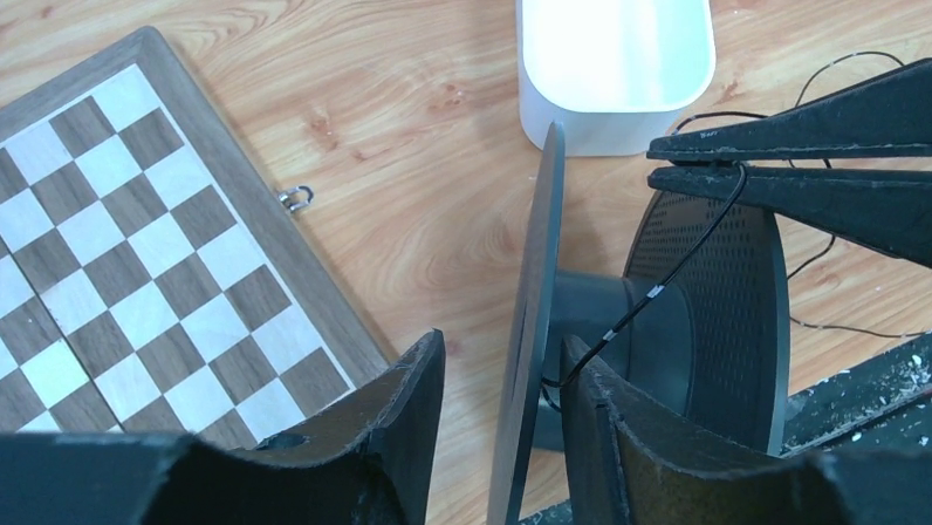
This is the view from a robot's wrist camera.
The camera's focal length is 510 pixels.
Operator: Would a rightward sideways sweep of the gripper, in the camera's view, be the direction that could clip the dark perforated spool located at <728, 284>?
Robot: yes
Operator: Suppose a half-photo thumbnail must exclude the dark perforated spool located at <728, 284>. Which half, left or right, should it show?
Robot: left
